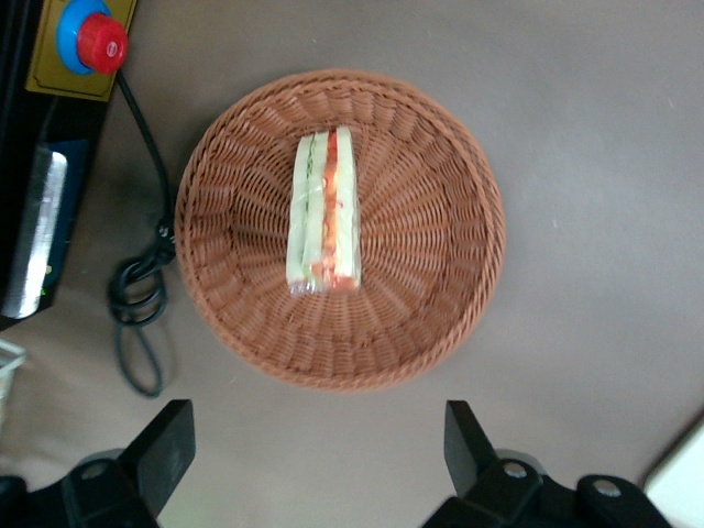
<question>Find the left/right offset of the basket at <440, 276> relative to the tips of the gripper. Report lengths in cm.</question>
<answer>9.9 centimetres right.</answer>
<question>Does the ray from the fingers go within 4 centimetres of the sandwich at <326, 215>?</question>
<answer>No.</answer>
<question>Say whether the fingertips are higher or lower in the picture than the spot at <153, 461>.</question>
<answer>Higher.</answer>
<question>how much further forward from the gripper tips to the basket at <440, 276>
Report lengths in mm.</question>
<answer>About 265 millimetres.</answer>
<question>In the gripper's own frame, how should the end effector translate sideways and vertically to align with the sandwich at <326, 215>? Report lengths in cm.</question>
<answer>0.9 centimetres left, 6.6 centimetres up.</answer>
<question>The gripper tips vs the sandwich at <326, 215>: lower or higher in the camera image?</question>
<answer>Lower.</answer>
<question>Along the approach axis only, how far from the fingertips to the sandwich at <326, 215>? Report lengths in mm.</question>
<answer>About 178 millimetres.</answer>
